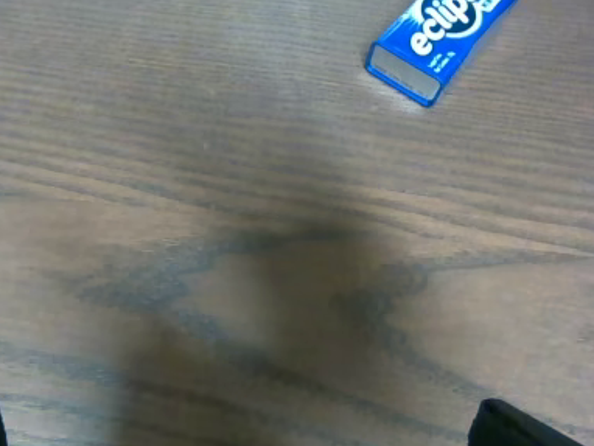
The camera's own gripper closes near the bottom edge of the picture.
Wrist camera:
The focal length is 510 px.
Is the blue Eclipse gum pack at column 417, row 56 less than 300 mm from where the fingers end?
Answer:
Yep
